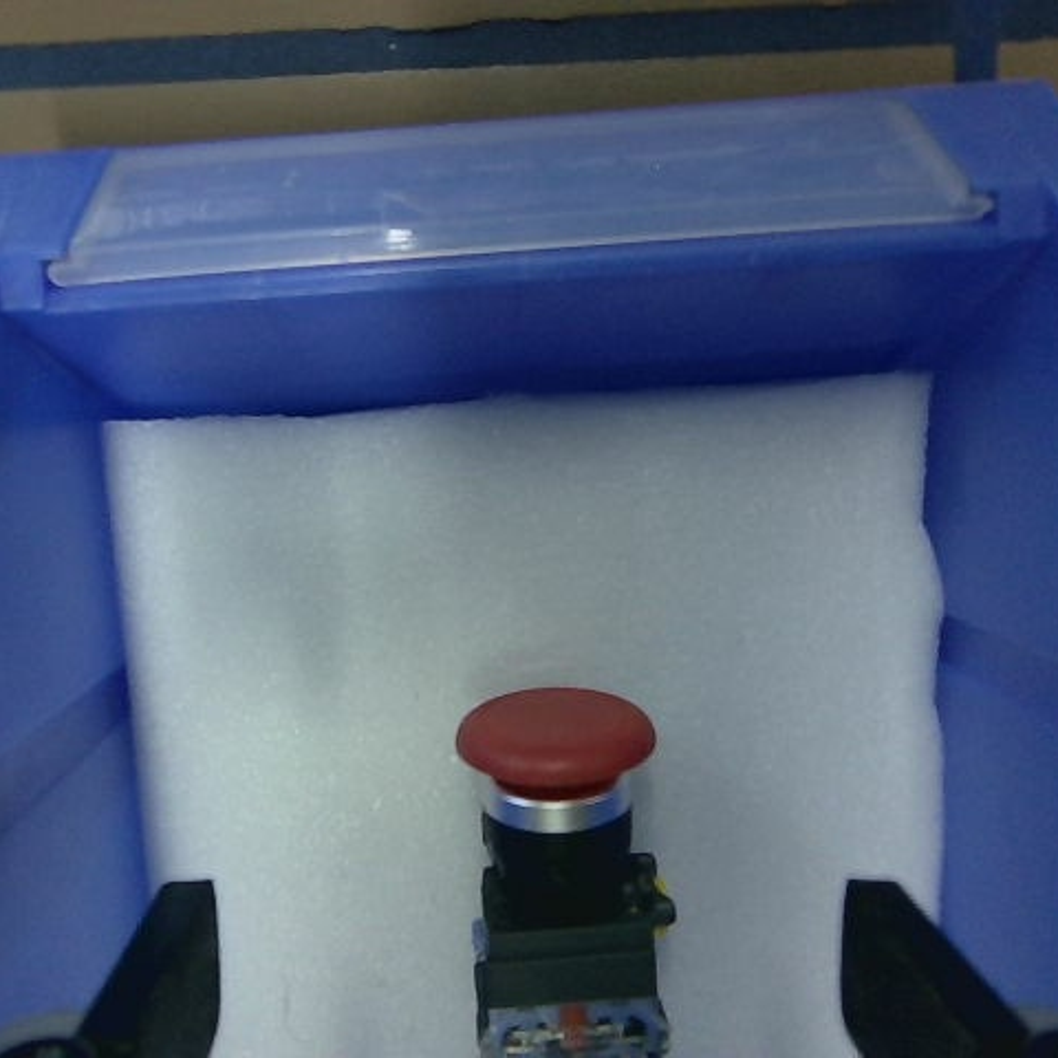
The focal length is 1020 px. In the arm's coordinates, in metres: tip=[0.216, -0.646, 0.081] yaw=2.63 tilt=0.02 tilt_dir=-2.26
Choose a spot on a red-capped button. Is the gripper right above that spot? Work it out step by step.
Red-capped button: pixel (556, 849)
Going straight down, the gripper lands at: (527, 828)
Error right in the picture ≈ 0.005 m
Error up in the picture ≈ -0.005 m
Picture right, in the arm's axes = (cos(yaw), sin(yaw)) = (cos(2.63), sin(2.63)) = (-0.872, 0.490)
Picture up, in the arm's axes = (-sin(yaw), cos(yaw)) = (-0.490, -0.872)
Move = error right × picture right + error up × picture up = 0.005 × (-0.872, 0.490) + (-0.005) × (-0.490, -0.872) = (-0.002, 0.007) m
Target = tip + move = (0.216, -0.646) + (-0.002, 0.007) = (0.214, -0.639) m
Length of the move = √((-0.002)² + 0.007²) = 0.007 m
Lined up (within 0.02 m)? 0.007 < 0.02, so yes
